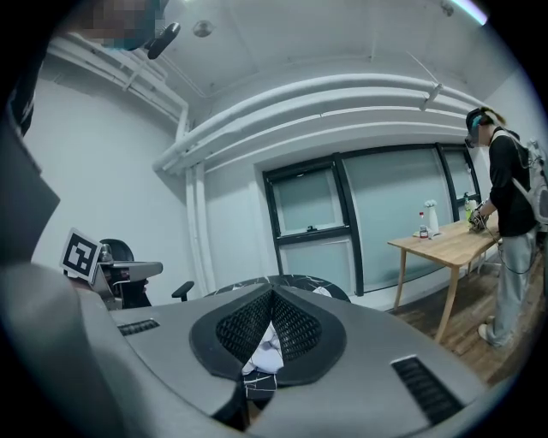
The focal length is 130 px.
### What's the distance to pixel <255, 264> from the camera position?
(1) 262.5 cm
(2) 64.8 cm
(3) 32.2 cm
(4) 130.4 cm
(4)

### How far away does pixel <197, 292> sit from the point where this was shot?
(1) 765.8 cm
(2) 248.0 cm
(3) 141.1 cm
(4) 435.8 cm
(3)

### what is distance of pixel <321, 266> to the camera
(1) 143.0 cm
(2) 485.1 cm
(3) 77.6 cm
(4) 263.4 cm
(1)

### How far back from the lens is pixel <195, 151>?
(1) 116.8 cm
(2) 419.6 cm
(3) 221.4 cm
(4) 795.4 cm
(1)

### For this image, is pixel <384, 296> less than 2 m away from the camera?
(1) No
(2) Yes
(2)

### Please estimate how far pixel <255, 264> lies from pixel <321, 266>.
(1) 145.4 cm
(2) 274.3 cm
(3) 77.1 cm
(3)

